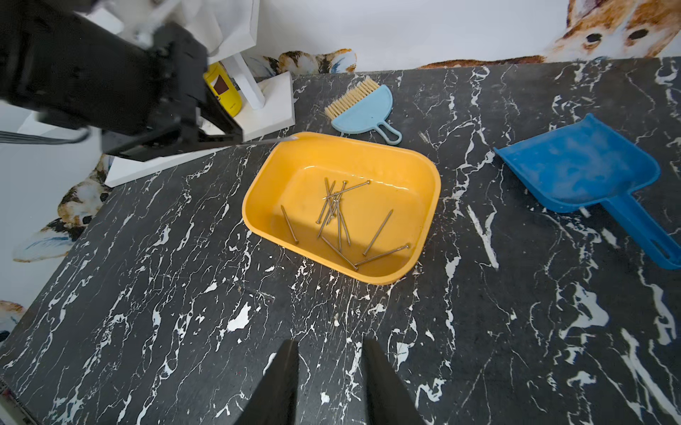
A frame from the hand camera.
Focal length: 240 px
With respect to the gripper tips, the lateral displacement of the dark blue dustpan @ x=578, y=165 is 30.7cm to the right.
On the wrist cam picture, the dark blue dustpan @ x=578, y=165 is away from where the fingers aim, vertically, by 0.6cm up.
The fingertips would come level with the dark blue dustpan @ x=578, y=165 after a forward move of 23.1cm.
